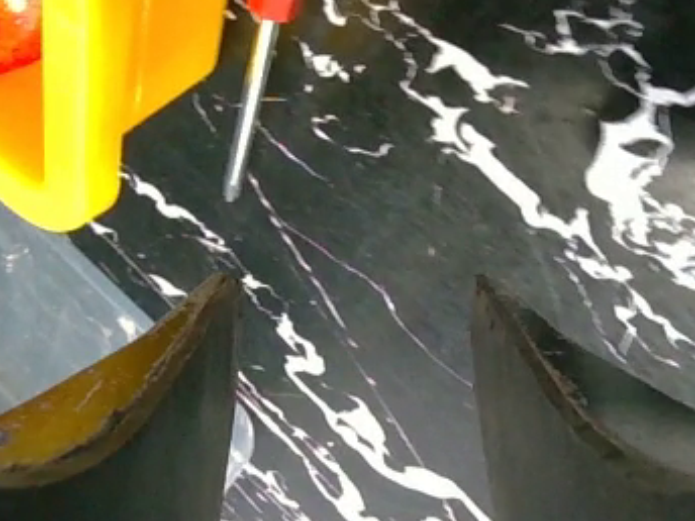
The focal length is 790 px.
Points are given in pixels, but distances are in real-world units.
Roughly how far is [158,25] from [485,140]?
75mm

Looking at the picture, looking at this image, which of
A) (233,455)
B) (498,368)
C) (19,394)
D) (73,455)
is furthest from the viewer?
(19,394)

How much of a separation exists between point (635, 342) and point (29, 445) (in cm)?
14.6

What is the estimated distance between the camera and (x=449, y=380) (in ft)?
0.754

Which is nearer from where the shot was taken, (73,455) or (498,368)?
(73,455)

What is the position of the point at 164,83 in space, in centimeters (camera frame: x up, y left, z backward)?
(4.1, 4.2, -18.0)

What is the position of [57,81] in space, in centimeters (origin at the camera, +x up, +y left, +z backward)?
(3.3, 5.4, -14.6)

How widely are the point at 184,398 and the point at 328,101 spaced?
11.2cm

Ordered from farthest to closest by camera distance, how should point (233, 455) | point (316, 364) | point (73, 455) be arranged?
1. point (233, 455)
2. point (316, 364)
3. point (73, 455)

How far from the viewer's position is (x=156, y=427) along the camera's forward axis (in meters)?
0.089

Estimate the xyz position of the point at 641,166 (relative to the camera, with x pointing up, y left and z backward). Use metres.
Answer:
(0.019, -0.060, -0.160)

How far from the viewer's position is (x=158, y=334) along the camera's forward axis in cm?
11.5

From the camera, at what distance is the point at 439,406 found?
9.39 inches

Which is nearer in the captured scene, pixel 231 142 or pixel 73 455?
pixel 73 455

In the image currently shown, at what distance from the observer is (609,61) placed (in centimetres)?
15.1

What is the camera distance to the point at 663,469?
0.064 m

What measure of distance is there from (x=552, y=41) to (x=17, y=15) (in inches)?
4.46

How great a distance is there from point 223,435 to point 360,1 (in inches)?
3.94

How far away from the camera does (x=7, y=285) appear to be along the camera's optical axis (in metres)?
0.359

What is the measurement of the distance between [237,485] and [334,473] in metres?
0.065

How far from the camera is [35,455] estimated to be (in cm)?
7.3

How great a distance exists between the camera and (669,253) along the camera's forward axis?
0.549 ft
